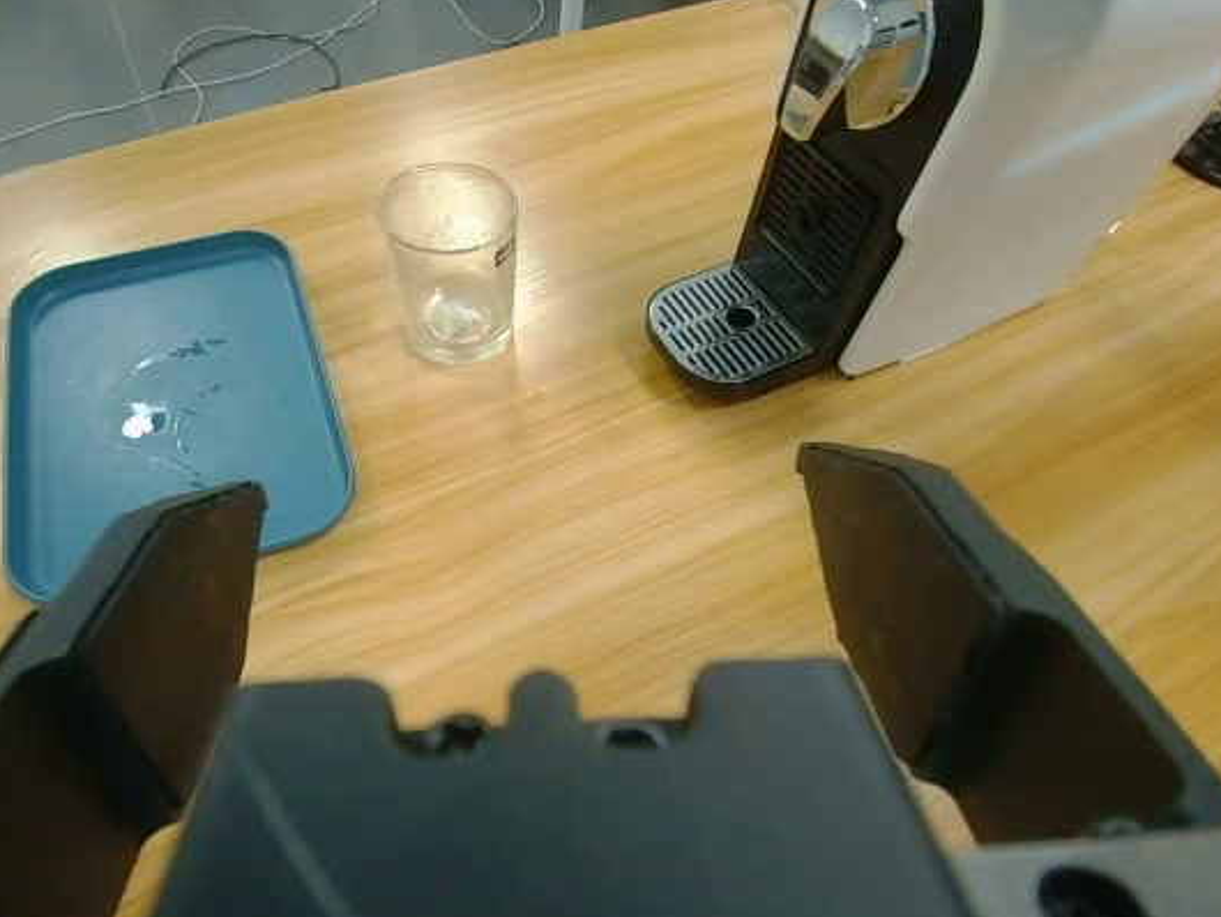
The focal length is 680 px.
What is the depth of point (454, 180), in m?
0.370
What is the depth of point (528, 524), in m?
0.359
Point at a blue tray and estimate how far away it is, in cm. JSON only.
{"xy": [164, 365], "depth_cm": 40.3}
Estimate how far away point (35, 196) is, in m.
0.471
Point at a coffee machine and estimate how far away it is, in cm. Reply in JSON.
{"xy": [987, 93], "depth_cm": 25.4}
